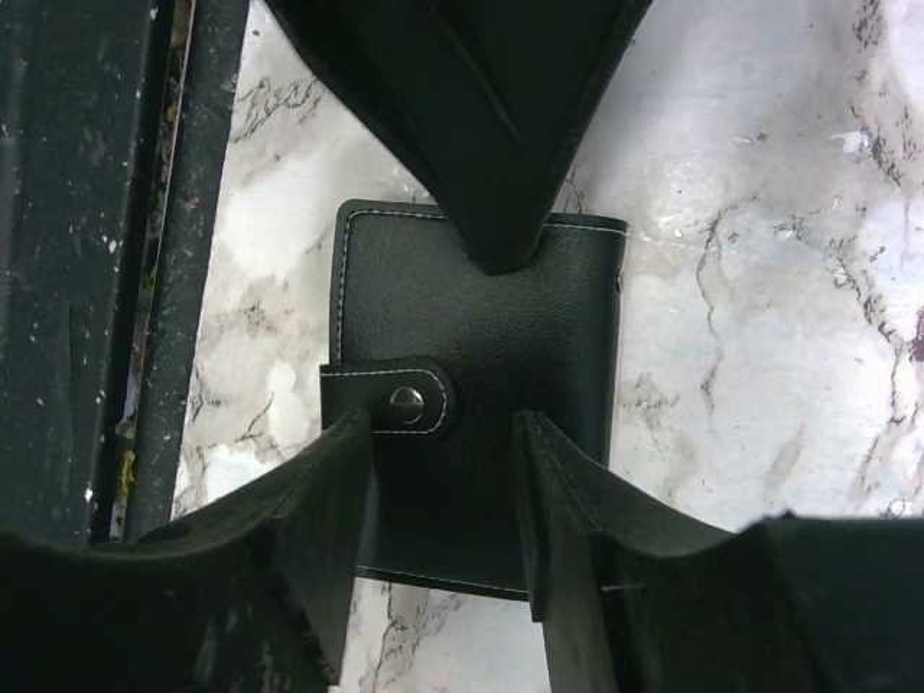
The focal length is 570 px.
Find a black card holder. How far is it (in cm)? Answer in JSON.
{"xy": [443, 347], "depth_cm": 15.1}
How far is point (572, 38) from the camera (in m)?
0.098
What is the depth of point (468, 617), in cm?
17.8
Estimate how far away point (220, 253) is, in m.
0.180
